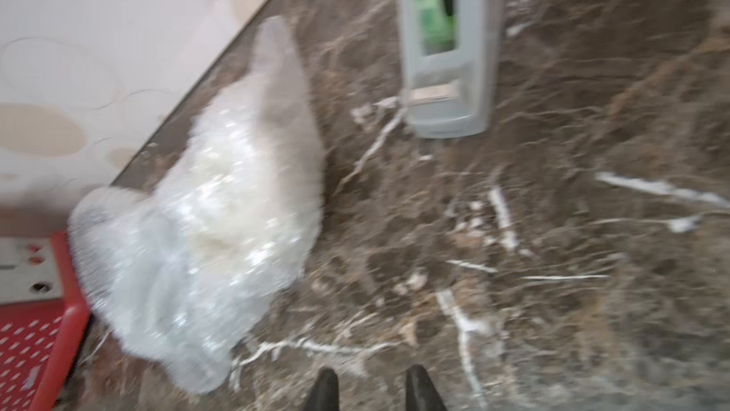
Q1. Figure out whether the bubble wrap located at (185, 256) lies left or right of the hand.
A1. Left.

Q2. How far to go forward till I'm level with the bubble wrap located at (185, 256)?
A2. 0.145 meters.

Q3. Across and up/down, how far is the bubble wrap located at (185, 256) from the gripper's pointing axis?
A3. 0.156 meters to the left, 0.056 meters down.

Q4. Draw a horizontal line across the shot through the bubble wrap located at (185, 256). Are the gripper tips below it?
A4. Yes.

